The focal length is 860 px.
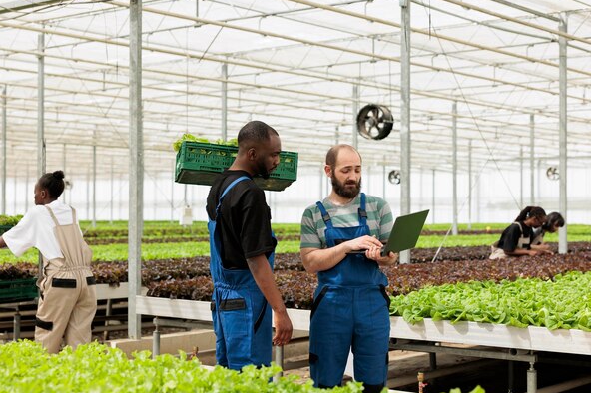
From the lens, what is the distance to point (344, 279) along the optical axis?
4.02m

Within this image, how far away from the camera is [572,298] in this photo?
595 centimetres

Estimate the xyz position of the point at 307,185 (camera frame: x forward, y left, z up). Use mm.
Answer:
(51122, -741, 682)

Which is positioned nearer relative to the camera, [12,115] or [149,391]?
[149,391]

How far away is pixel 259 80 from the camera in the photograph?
22.3 meters

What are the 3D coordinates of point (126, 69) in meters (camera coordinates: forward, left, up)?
(19.54, 3.84, 2.89)

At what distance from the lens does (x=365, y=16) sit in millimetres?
12234

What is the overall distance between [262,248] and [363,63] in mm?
16733

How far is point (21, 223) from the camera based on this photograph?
19.5 feet

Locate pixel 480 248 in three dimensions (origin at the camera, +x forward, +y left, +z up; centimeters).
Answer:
(1529, -329, -93)

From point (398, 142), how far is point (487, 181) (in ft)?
50.0

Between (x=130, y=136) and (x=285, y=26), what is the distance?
836 centimetres

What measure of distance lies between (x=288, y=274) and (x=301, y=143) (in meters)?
28.1

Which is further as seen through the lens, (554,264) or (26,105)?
(26,105)

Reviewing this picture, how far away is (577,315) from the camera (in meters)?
5.27

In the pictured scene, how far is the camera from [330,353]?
157 inches

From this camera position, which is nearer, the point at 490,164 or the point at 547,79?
the point at 547,79

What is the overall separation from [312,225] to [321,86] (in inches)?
770

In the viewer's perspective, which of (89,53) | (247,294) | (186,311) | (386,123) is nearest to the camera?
(247,294)

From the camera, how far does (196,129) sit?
110 feet

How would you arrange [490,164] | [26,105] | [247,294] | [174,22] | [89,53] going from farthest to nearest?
[490,164]
[26,105]
[89,53]
[174,22]
[247,294]

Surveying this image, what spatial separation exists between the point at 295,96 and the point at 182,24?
9872mm

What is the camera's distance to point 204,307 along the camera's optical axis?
6867 mm
